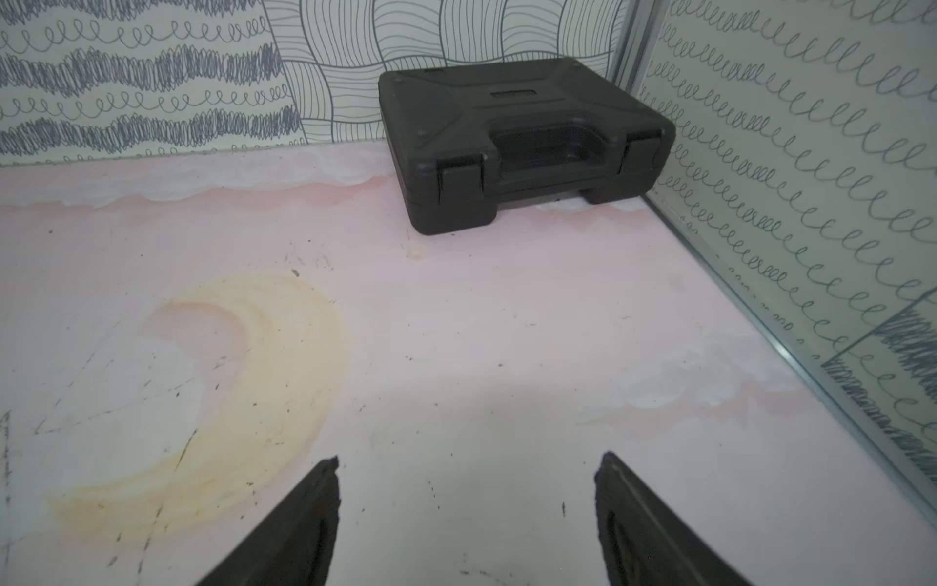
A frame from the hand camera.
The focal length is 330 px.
### Would lining up on the black hard-shell case at (521, 142) mean heading right? Reply YES or NO.
YES

### After going 160 mm forward, am I still short of the black hard-shell case at (521, 142)? Reply YES or NO.
YES

